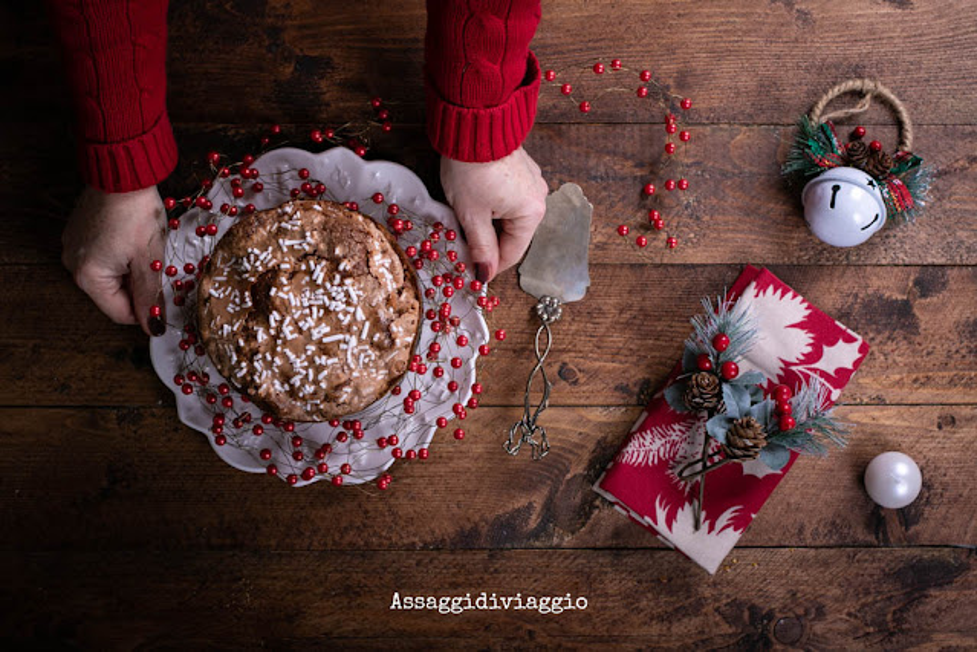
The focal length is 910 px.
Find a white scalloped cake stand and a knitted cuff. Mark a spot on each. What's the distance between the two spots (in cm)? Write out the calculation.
White scalloped cake stand: pixel (383, 410), depth ≈ 80.6 cm
Knitted cuff: pixel (483, 123), depth ≈ 71.0 cm
Offset across the image ≈ 25.1 cm
Depth offset = 80.6 − 71.0 = 9.6 cm
Distance = √(offset across the image² + depth offset²) = √(25.1² + 9.6²) = 26.9 cm
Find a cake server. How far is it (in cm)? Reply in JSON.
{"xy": [552, 291], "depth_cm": 85.6}
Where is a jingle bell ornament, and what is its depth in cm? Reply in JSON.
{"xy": [855, 172], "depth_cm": 81.8}
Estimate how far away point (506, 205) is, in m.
0.767
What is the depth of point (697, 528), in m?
0.853
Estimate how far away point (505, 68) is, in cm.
69.1
